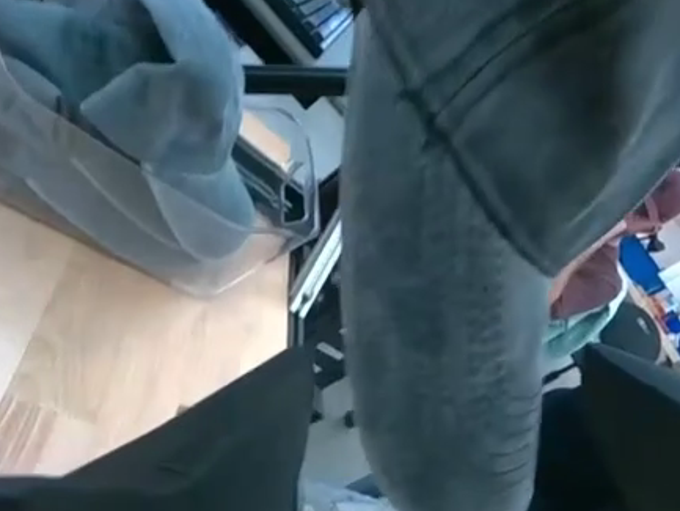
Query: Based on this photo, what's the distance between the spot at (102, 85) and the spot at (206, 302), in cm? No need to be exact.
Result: 18
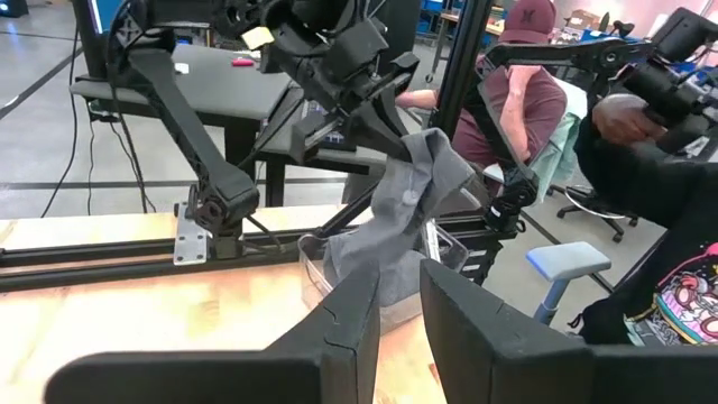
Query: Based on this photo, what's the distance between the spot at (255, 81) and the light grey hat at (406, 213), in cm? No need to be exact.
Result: 83
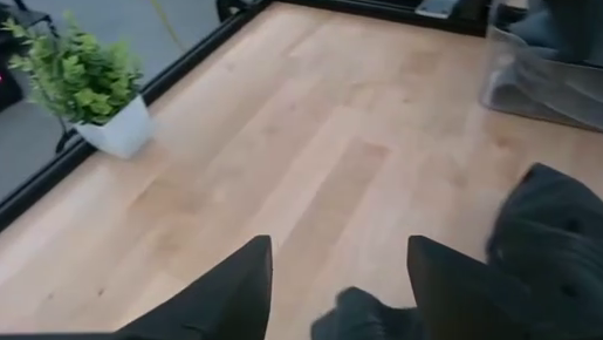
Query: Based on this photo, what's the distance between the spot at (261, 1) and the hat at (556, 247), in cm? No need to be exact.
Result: 63
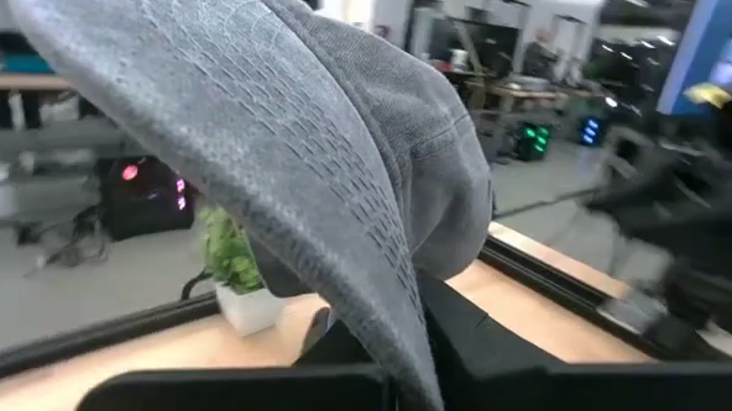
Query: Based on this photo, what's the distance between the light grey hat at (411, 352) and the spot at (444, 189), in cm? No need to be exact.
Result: 6
